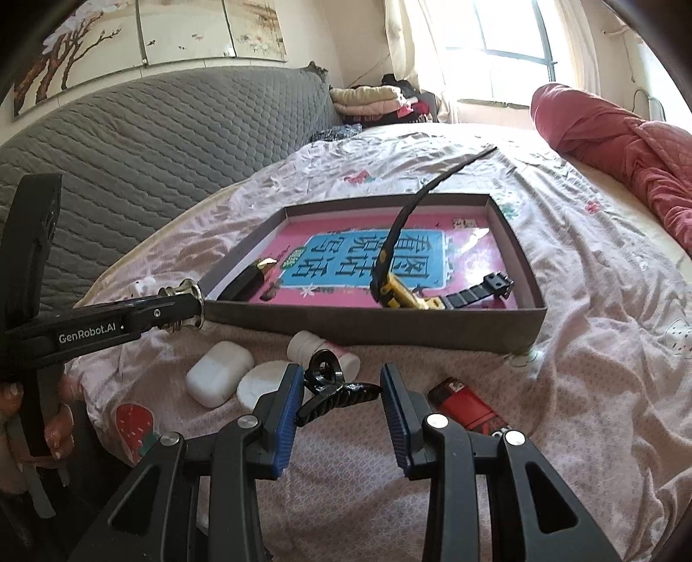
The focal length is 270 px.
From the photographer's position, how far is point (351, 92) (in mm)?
1474

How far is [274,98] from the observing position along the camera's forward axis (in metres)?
1.00

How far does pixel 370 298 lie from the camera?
219 millimetres

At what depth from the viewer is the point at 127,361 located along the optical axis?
0.751 feet

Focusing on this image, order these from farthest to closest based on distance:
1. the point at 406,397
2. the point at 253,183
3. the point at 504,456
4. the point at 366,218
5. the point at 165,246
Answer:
the point at 253,183, the point at 165,246, the point at 366,218, the point at 406,397, the point at 504,456

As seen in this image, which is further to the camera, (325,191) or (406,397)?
(325,191)

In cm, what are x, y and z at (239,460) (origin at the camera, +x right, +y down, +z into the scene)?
(-2.7, 4.1, 5.6)

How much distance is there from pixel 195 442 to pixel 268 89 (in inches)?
56.94

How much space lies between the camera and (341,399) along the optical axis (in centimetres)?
10.6

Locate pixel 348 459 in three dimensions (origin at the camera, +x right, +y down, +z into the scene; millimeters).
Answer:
(3, 85, 126)

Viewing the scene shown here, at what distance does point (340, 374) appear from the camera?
0.368 ft

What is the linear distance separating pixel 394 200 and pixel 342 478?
323mm

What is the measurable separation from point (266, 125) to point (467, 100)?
7.342ft

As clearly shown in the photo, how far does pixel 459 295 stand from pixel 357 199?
225mm

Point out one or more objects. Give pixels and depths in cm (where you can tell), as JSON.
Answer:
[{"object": "shallow grey cardboard box", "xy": [376, 321], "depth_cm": 16.7}, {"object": "white rounded plastic case", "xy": [219, 378], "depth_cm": 17.6}, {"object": "small white pill bottle", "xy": [316, 345]}]

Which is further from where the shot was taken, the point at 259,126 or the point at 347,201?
the point at 259,126

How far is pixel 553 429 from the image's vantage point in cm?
10.2

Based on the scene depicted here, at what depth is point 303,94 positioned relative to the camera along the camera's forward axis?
47.19 inches
